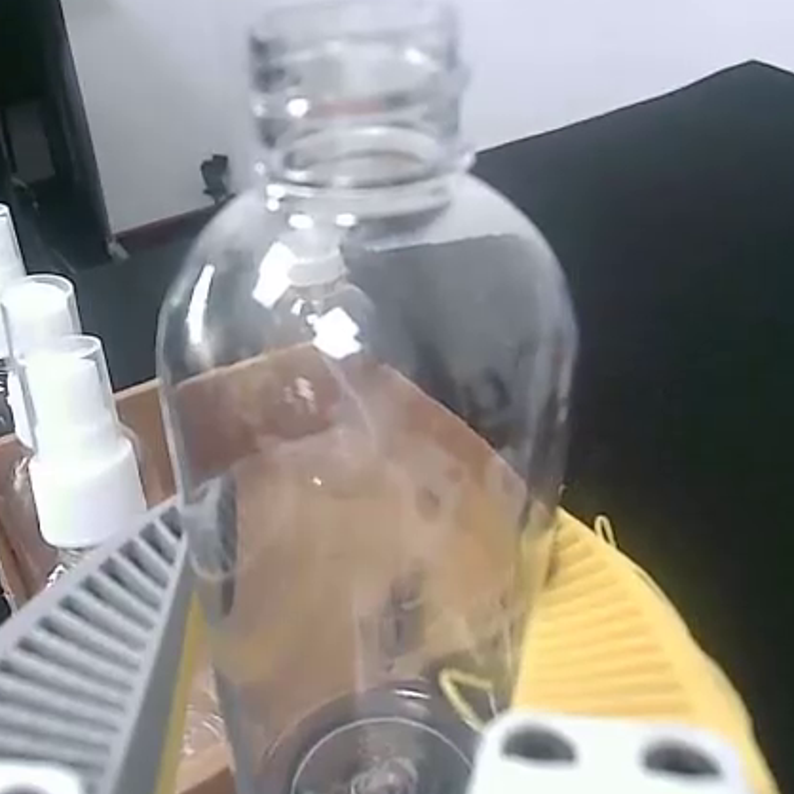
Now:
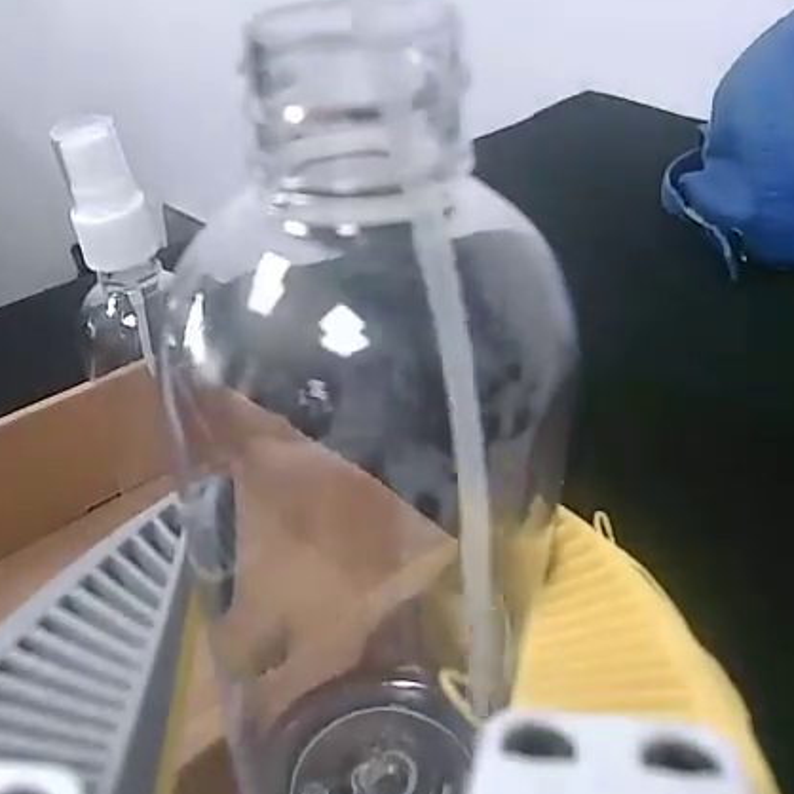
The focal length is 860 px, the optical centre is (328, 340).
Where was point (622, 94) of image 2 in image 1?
[788, 67]
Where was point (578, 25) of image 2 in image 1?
out of view
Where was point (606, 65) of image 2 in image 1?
[776, 35]
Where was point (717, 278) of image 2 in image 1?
out of view
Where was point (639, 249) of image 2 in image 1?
[788, 244]
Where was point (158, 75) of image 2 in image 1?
[304, 4]
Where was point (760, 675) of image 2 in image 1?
out of view
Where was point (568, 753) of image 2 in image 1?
on the gripper
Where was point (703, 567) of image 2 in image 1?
out of view
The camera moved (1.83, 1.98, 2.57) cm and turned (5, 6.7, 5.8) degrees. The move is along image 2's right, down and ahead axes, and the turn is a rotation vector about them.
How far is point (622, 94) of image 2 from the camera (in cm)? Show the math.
Match in image 1: (788, 67)
Lens distortion: small
With the camera's turn undone = (788, 67) rotated by (-5, -6.7, -5.8) degrees = (633, 123)
Disparity in y = 123 - 94 = 29 px
Pixels from centre = 123 - 340 = -217 px
Depth = (focal length × move down - pixels from centre × move ahead) / disparity = (860 × 1.98 - (-217) × 2.57) / 29 = (1702.8 - (-557.69)) / 29 = 2260.49 / 29 = 77.9 cm
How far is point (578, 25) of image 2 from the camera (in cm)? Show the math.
Match in image 1: out of view, so can't triangulate
Depth ≈ 77.5 cm
